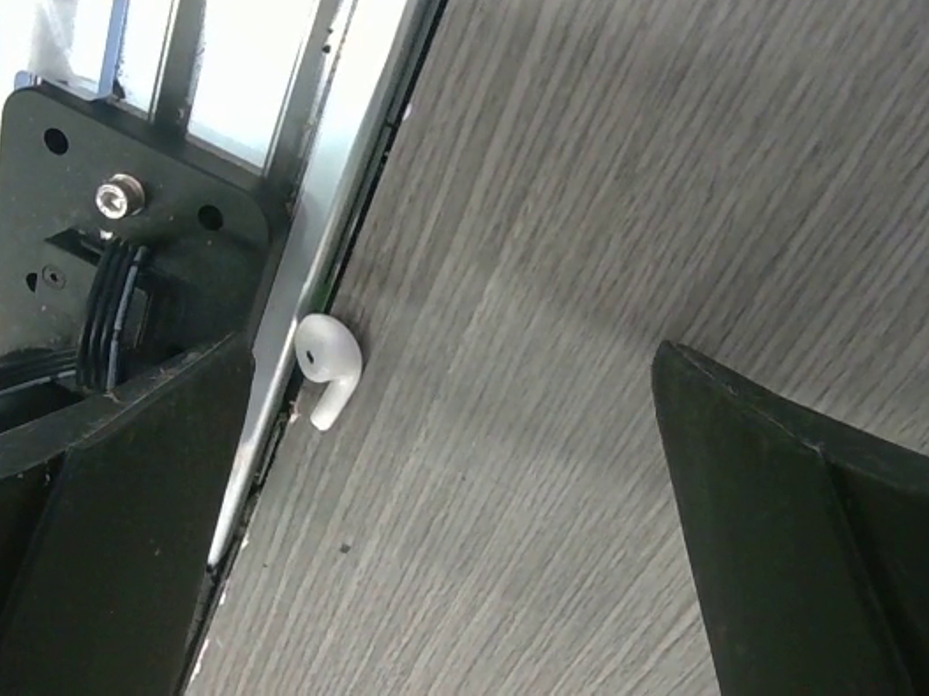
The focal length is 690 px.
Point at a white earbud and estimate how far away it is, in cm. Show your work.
Pixel: (327, 351)
Endpoints: (306, 375), (362, 362)
Apparent span = √((362 - 306)² + (375 - 362)²) = 57 px
True span ≈ 1.4 cm
Depth = focal length × true span / apparent span = 690 × 1.4 / 57 = 16.9 cm
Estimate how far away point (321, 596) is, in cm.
20.9
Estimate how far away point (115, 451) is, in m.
0.091
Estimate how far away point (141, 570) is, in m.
0.099
